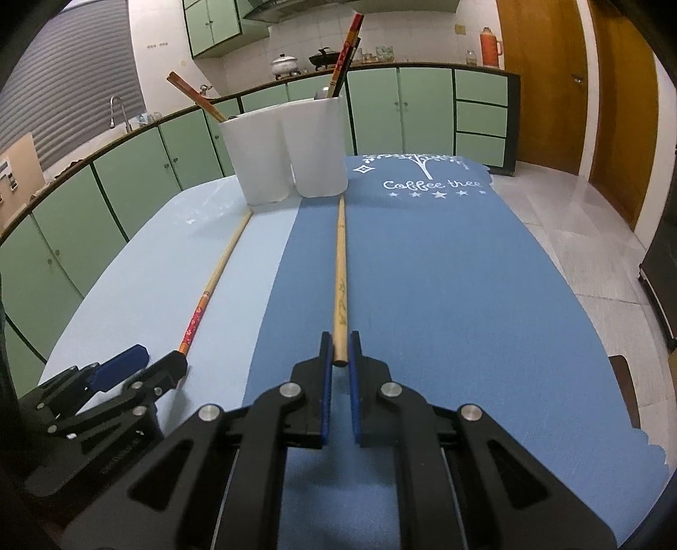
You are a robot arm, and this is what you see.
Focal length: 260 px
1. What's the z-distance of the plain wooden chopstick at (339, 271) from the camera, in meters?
0.181 meters
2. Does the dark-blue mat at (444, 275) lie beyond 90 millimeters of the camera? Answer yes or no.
yes
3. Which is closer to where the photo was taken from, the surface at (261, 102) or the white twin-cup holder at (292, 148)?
the white twin-cup holder at (292, 148)
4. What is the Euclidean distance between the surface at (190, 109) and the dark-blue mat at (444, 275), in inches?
76.1 inches
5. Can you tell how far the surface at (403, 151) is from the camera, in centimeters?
167.7 centimeters
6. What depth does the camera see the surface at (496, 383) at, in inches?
4.6 inches
